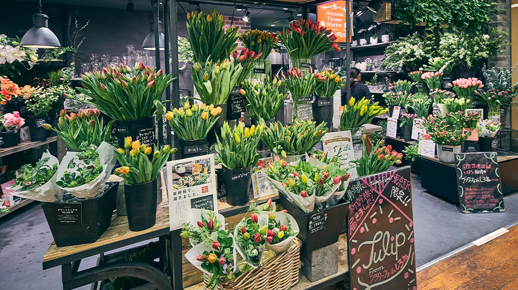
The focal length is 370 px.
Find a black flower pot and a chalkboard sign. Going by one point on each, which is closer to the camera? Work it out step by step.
Black flower pot: pixel (82, 221), depth: about 151.5 cm
Chalkboard sign: pixel (478, 183), depth: about 394.3 cm
Comparison: 151.5 < 394.3
Closer to the camera: black flower pot
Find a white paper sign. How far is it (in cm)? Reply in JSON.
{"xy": [190, 188], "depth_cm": 170.2}
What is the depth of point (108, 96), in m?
1.659
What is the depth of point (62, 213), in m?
1.493
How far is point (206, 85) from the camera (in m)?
1.882
